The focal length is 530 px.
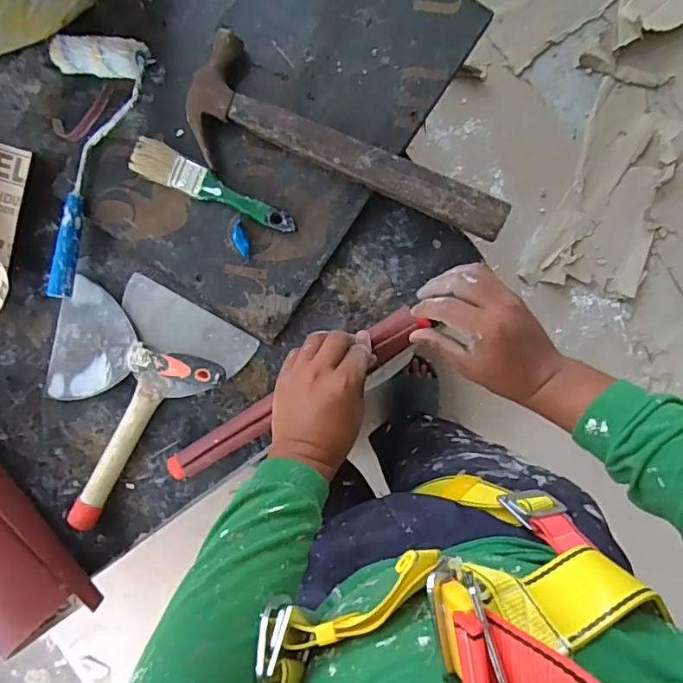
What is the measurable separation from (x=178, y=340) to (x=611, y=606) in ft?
1.538

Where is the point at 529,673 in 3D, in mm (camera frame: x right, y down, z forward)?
(83, 146, 235)

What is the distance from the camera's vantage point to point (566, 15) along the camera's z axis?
1278 millimetres

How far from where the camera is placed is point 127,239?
573mm

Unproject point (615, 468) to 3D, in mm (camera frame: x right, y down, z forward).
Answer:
(222, 102, 431)

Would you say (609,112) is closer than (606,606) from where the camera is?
No

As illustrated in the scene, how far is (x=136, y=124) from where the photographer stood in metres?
0.563

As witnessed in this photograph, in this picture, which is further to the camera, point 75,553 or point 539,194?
point 539,194

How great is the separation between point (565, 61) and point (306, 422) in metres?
1.234

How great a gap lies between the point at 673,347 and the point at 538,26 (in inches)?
33.43

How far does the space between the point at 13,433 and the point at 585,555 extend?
604 mm

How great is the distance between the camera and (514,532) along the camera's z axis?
46.4 cm

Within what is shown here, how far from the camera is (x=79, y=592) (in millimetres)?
562

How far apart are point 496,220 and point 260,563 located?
14.72 inches

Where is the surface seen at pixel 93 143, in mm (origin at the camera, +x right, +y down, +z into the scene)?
(-262, -210, 565)

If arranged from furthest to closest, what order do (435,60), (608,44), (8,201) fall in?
(608,44) > (8,201) > (435,60)

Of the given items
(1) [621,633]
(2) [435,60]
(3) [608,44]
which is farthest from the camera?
(3) [608,44]

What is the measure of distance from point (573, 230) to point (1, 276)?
3.932 feet

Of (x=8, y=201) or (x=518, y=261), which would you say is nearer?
(x=8, y=201)

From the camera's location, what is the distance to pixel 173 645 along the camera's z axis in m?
0.326

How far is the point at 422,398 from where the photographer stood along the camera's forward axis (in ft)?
4.180

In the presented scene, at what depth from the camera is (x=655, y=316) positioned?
130.8 cm

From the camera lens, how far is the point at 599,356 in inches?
52.44
